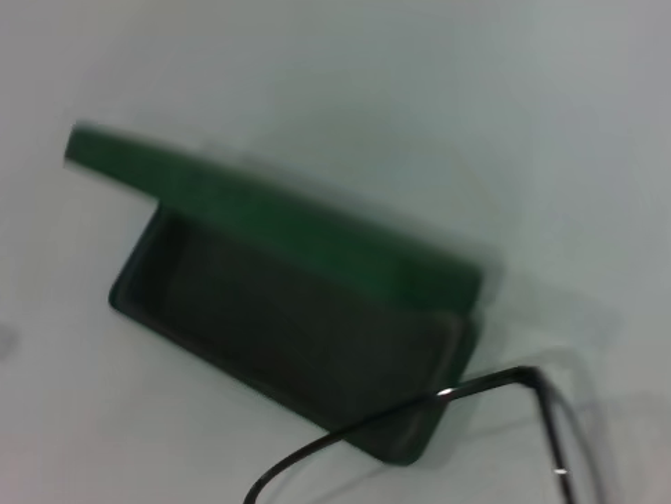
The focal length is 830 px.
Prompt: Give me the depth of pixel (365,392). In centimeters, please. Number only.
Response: 34.9

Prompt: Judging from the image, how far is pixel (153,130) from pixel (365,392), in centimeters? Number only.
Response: 20.0

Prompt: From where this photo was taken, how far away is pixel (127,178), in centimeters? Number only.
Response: 33.0

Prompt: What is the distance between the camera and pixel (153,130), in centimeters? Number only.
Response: 46.0

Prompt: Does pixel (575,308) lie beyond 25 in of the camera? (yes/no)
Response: no

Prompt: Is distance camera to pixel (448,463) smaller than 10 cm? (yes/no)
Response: no

